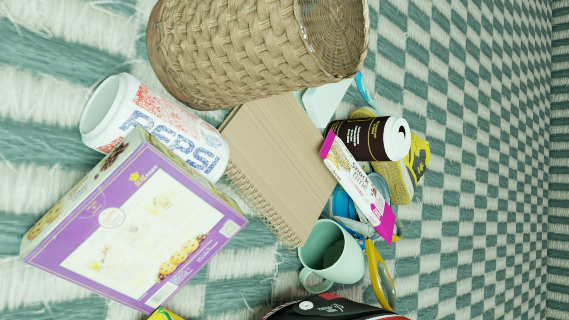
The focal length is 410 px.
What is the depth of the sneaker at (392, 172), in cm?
78.0
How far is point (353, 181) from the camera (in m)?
0.63
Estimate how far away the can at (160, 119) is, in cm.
42.0
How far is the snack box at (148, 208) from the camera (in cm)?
38.9
